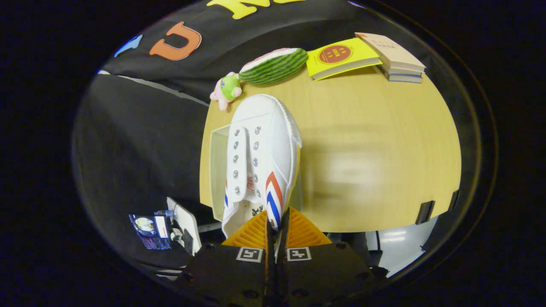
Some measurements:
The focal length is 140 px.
Tell me how far it is between pixel (x=323, y=192) and the small plush toy at (x=227, y=90).
About 57.2 centimetres apart.
Compare the depth of the small plush toy at (x=227, y=90) and the wooden table at (x=375, y=162). Which is farther?
It would be the small plush toy.
What's the distance to pixel (x=378, y=215) from the camera position?
It's 23.6 centimetres away.
Which of the watermelon-slice toy at (x=275, y=66) and the stand at (x=184, y=224) is at the greater distance from the camera?
My answer is the stand.
How far into the scene is pixel (x=335, y=153), counting from the camera?
The depth is 33.3 centimetres.
